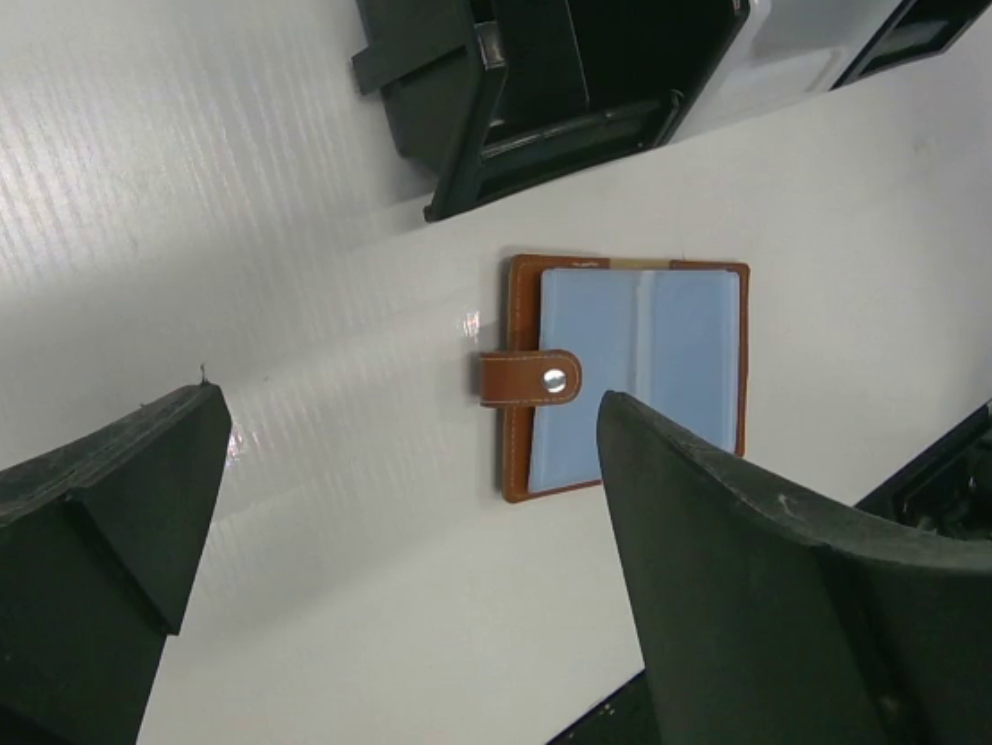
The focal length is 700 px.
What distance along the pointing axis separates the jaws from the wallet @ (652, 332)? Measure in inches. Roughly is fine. 5 inches
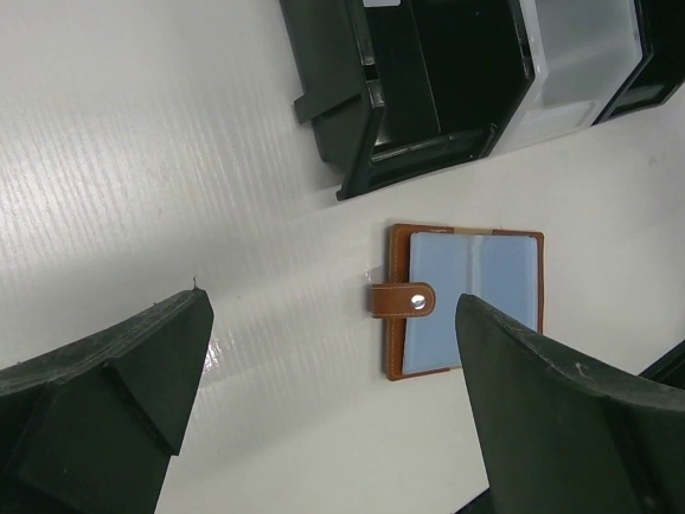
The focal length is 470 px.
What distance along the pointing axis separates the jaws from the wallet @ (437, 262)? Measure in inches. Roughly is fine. 4 inches
